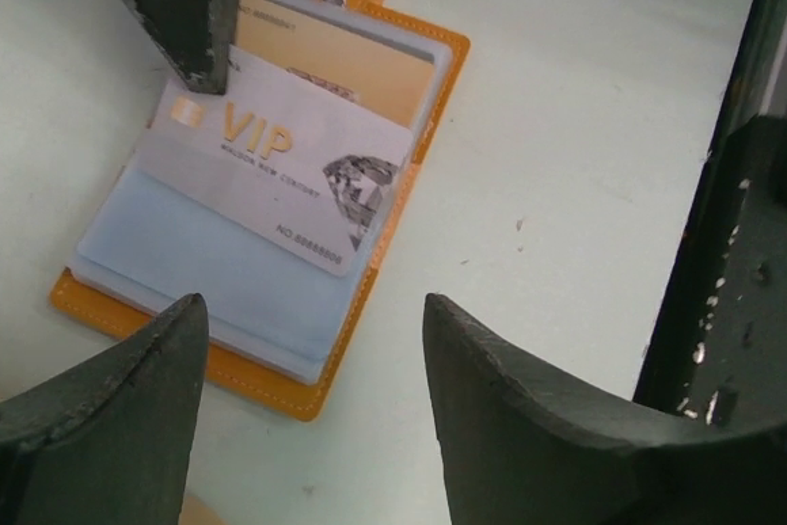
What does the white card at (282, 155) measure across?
The white card at (282, 155) is approximately 5.3 centimeters in width.
